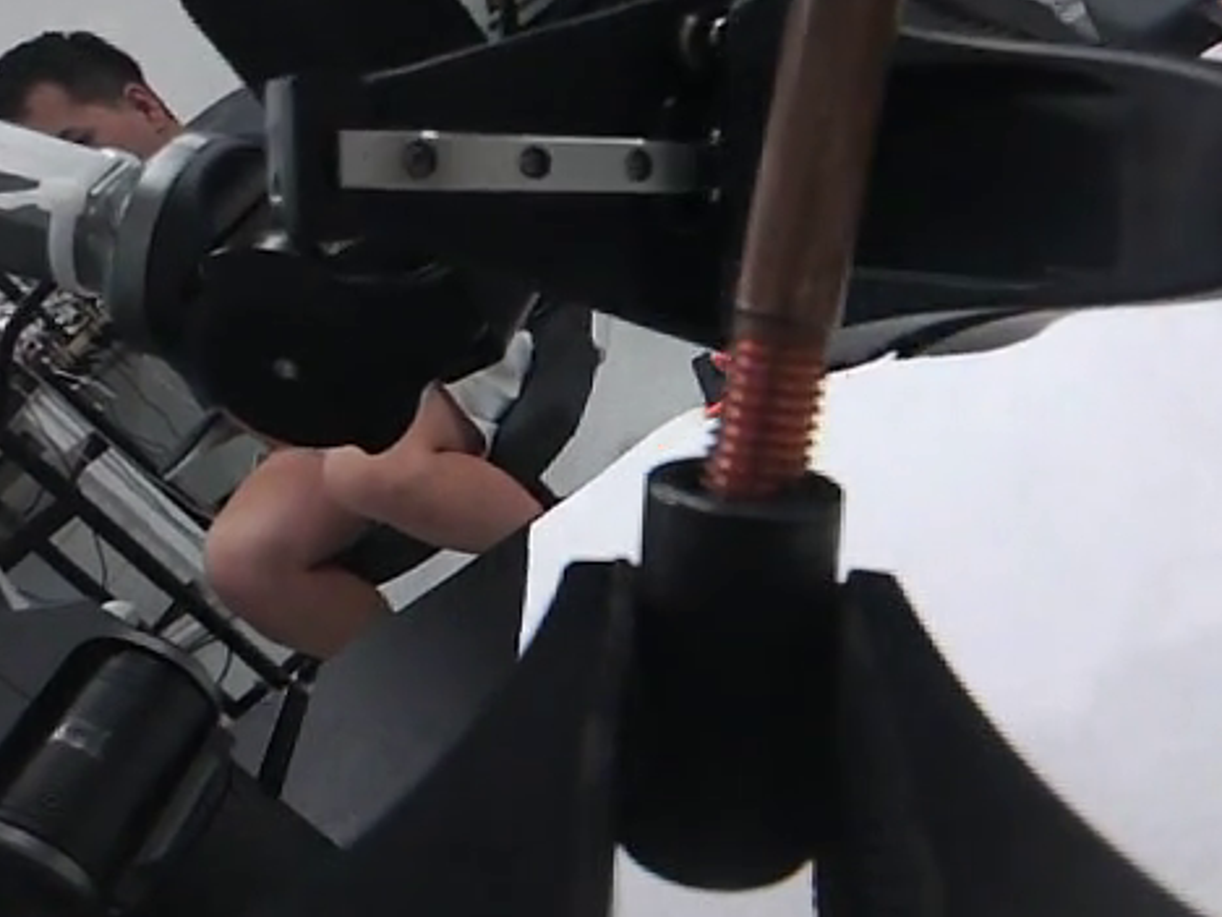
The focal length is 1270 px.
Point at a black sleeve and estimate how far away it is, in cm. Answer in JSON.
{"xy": [727, 657], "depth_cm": 10.8}
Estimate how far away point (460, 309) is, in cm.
27.6
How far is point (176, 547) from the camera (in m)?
2.589
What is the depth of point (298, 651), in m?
1.906
